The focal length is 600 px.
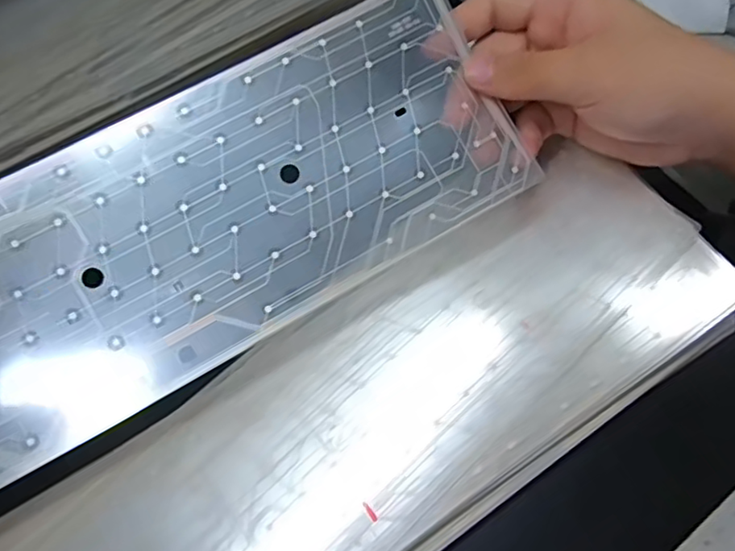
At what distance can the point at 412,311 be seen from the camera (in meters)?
0.298

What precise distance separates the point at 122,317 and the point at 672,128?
0.255 m

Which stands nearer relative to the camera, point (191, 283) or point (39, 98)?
point (191, 283)

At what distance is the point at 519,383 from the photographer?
0.274 meters

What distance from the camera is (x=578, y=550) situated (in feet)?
0.856

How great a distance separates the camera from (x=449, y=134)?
10.78 inches

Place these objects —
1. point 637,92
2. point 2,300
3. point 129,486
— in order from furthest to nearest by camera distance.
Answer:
point 129,486, point 2,300, point 637,92

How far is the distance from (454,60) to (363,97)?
46 mm

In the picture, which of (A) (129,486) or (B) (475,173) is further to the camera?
(A) (129,486)

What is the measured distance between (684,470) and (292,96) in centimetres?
24.7

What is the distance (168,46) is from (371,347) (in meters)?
0.189

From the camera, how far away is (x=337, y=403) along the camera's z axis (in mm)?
292

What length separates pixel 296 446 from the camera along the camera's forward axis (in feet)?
0.953

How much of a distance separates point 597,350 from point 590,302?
2.3 cm

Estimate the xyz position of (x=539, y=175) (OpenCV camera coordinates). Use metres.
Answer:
(0.082, -0.048, 0.272)

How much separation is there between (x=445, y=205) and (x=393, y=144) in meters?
0.037

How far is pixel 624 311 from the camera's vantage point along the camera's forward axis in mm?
278

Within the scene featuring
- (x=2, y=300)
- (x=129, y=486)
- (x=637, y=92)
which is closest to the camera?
(x=637, y=92)

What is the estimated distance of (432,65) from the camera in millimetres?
275

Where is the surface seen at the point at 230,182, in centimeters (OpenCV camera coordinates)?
(-5.9, -4.2, 27.3)

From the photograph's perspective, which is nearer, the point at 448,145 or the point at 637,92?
the point at 637,92

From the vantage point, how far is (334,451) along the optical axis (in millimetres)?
284

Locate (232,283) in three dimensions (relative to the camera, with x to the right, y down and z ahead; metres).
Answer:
(-0.057, 0.003, 0.271)
